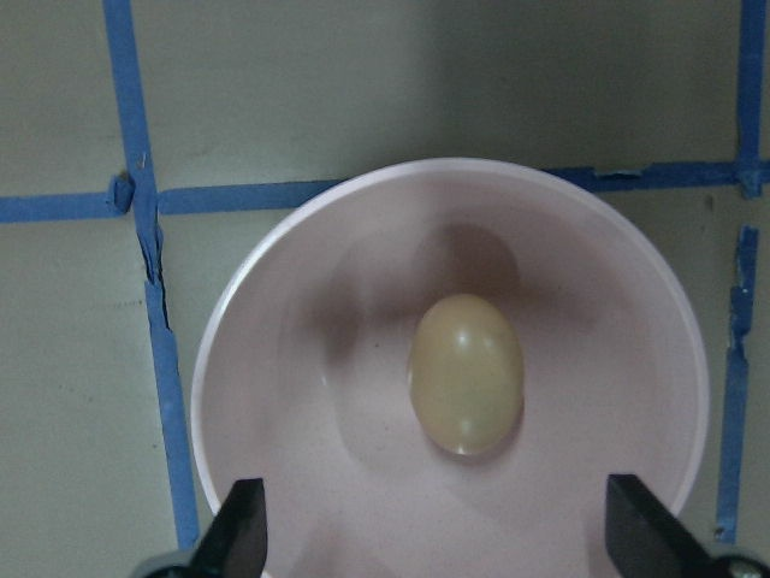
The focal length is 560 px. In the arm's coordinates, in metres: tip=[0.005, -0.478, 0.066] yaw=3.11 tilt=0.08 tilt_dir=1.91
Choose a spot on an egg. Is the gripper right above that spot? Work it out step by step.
Egg: pixel (466, 361)
Spot straight below the gripper: (419, 432)
Offset right in the picture ≈ 0.015 m
Offset up in the picture ≈ 0.027 m
Picture right, in the arm's axes = (cos(yaw), sin(yaw)) = (cos(3.11), sin(3.11)) = (-1.000, 0.032)
Picture up, in the arm's axes = (-sin(yaw), cos(yaw)) = (-0.032, -1.000)
Move = offset right · picture right + offset up · picture up = 0.015 · (-1.000, 0.032) + 0.027 · (-0.032, -1.000) = (-0.016, -0.027) m
New position = tip + move = (0.005, -0.478) + (-0.016, -0.027) = (-0.011, -0.505) m
Distance to move = √((-0.016)² + (-0.027)²) = 0.031 m
Lined up (within 0.02 m)? 0.031 ≥ 0.02, so no
